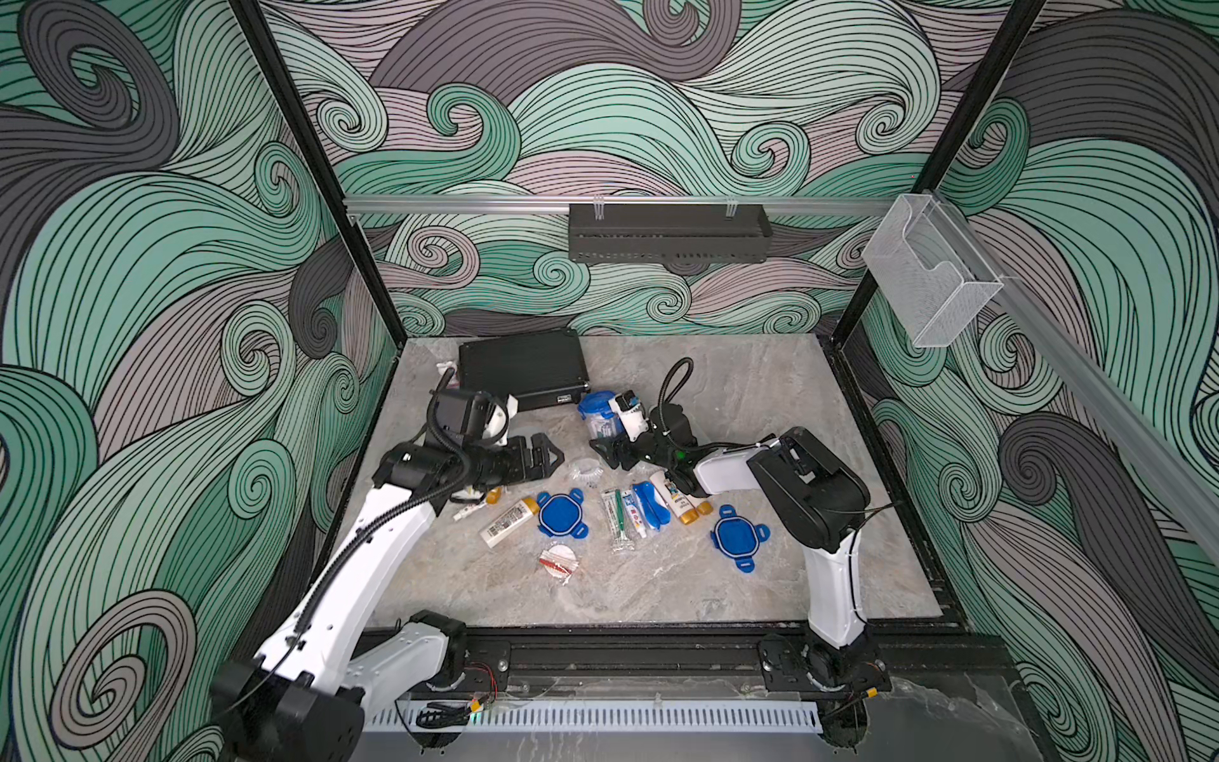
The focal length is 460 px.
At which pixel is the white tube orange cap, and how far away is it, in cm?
(529, 507), 91.0 cm
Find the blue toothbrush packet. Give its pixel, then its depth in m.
(654, 512), 0.921 m
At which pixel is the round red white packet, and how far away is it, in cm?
(559, 561), 85.9 cm
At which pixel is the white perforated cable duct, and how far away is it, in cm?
(747, 713), 71.4 cm
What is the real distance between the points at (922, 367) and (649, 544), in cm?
68.1
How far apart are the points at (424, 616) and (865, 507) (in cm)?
61.6
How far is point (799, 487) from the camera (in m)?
0.547
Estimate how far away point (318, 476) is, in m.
0.924
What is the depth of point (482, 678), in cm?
73.4
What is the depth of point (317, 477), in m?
0.922
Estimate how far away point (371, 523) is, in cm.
45.6
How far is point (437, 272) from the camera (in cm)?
112.5
